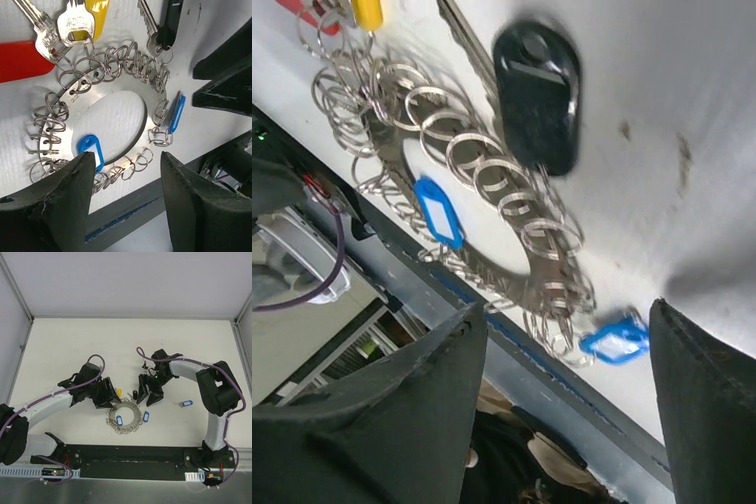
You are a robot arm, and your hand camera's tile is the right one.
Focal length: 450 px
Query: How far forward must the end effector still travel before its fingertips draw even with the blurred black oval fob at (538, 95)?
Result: 0.8 inches
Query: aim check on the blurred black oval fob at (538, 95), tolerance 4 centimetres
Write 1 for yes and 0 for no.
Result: 0
